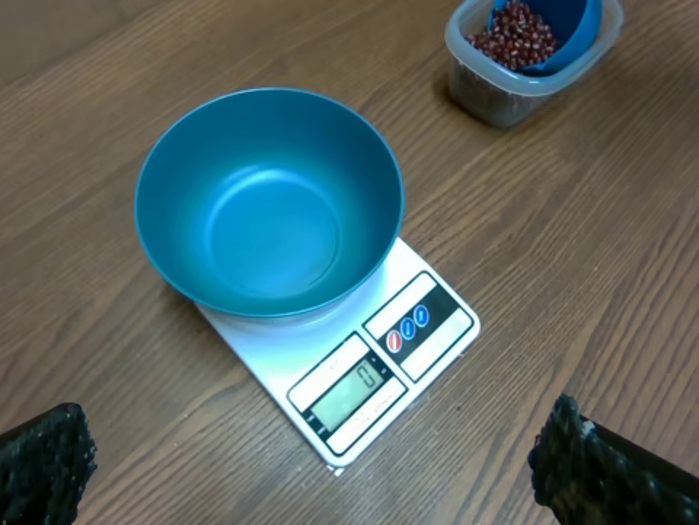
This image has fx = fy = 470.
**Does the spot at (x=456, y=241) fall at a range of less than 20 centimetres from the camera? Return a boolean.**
False

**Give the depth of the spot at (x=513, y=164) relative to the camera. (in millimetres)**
About 446 millimetres.

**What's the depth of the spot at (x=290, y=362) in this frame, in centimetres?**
About 32.7 centimetres.

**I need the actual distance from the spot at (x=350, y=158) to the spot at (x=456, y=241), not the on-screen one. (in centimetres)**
About 12.2 centimetres.

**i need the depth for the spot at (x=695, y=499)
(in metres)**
About 0.063 metres.

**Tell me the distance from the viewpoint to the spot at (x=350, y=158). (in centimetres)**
About 34.5 centimetres.

